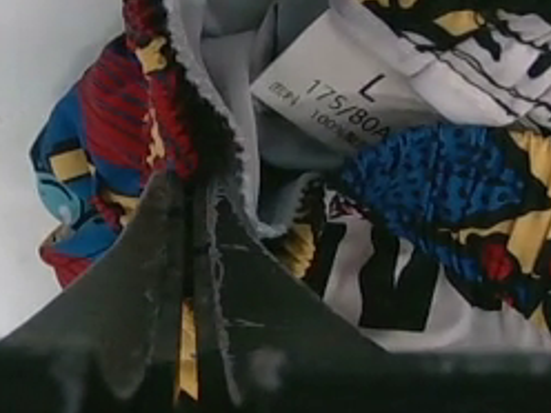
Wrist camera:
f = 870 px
### Is the breadth of the white size label smaller than 0.98 cm? Return a boolean.
False

